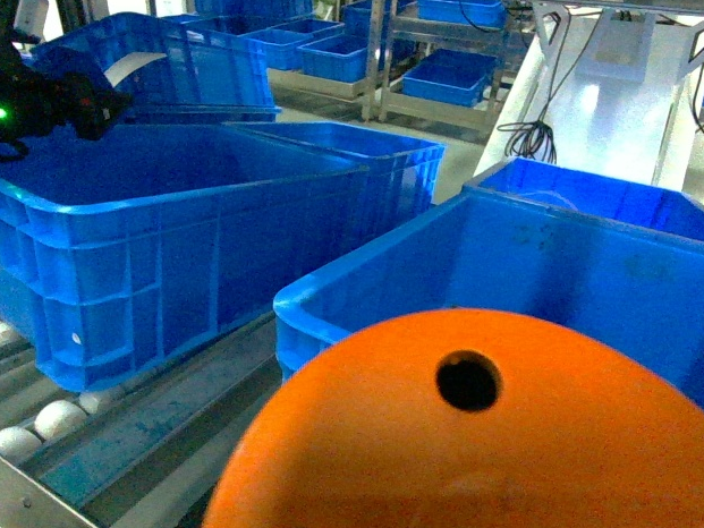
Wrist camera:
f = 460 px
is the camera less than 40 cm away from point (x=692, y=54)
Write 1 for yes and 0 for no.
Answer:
0
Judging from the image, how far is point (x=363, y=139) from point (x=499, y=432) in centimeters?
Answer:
It's about 110.9 cm.
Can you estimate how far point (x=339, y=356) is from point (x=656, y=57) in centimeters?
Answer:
It comes to 127.1 cm.
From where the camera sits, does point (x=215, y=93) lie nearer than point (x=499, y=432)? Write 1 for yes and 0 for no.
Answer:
0
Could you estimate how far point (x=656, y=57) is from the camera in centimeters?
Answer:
103.0 cm.
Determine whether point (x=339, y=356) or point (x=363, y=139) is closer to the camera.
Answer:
It looks like point (x=339, y=356) is nearer.
